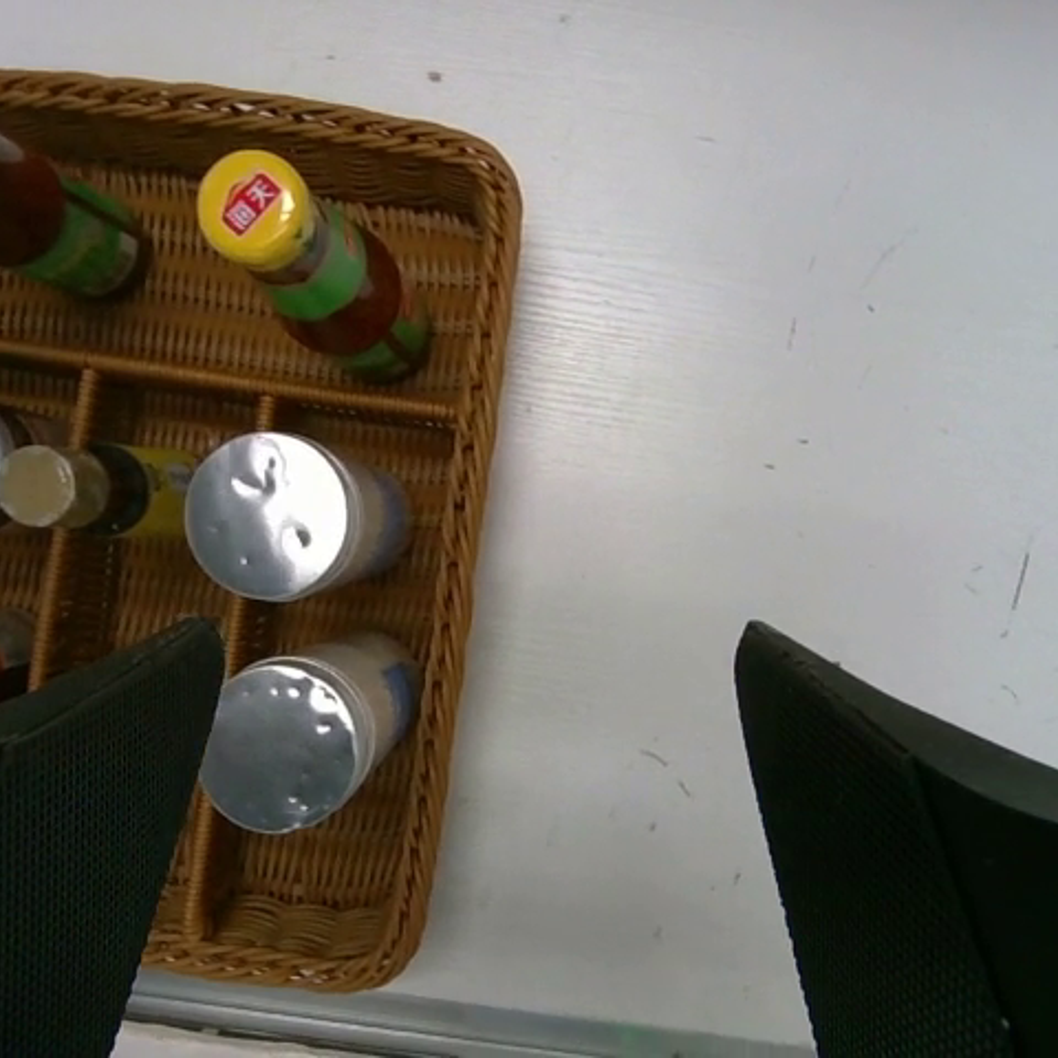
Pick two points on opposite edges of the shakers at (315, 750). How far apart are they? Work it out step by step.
Actual size: about 5.6 cm
Opposite edges: (290, 654), (332, 814)
Size in pixels = sqrt((332 - 290)^2 + (814 - 654)^2) = 165 px
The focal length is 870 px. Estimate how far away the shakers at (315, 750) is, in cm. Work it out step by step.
Distance from the camera = focal length * actual size / size in pixels = 870 * 5.6 / 165 = 29.5 cm
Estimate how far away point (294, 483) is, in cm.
29.3
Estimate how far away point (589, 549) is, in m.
0.448
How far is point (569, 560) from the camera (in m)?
0.448
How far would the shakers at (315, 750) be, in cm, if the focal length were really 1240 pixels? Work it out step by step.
Distance from the camera = focal length * actual size / size in pixels = 1240 * 5.6 / 165 = 42.1 cm
